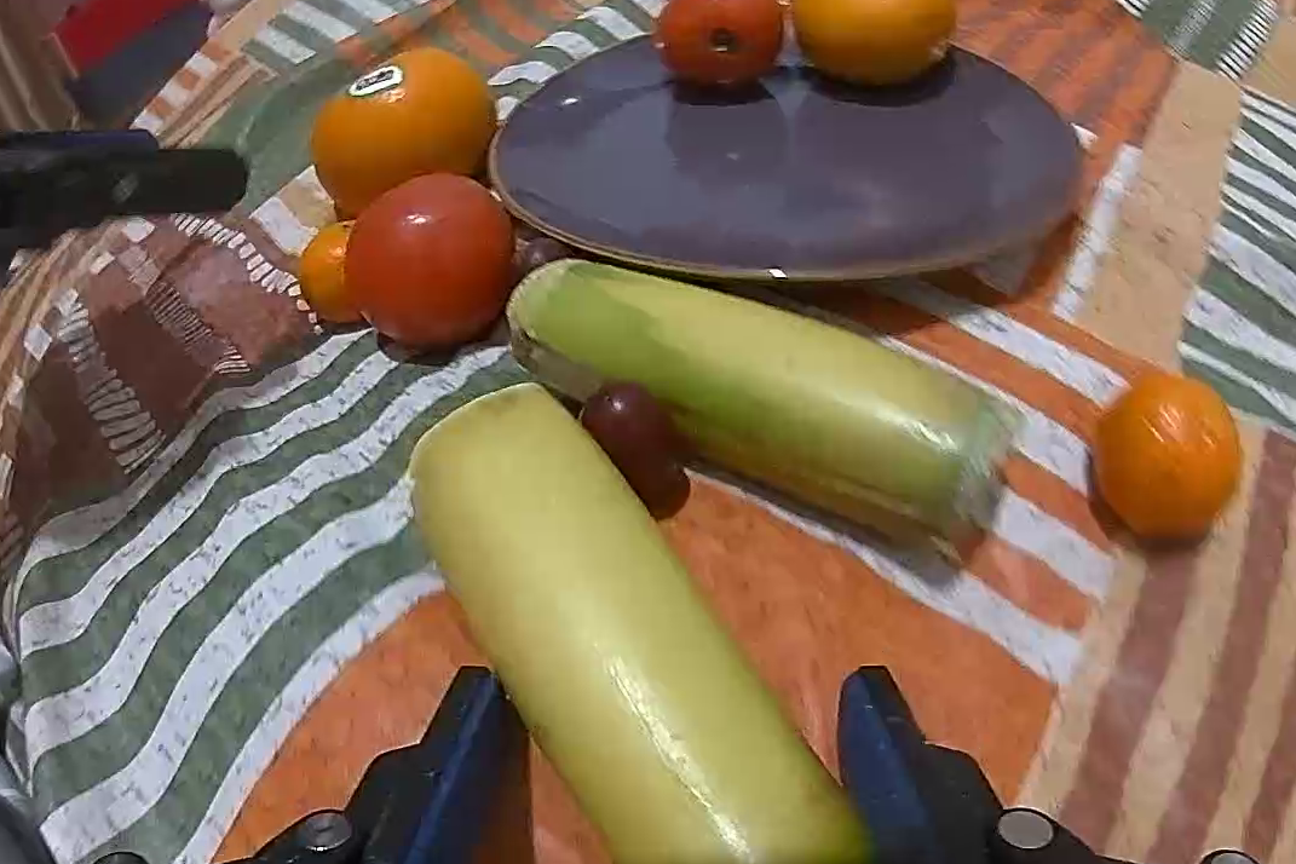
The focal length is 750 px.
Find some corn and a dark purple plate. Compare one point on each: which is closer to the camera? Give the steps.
Corn: pixel (738, 847), depth ≈ 9.3 cm
Dark purple plate: pixel (806, 176), depth ≈ 21.6 cm
Comparison: 9.3 < 21.6
Answer: corn
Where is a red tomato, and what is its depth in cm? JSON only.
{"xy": [719, 34], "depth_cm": 22.9}
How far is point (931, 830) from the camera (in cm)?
7.7
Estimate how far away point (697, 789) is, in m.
0.097
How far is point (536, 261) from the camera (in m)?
0.181
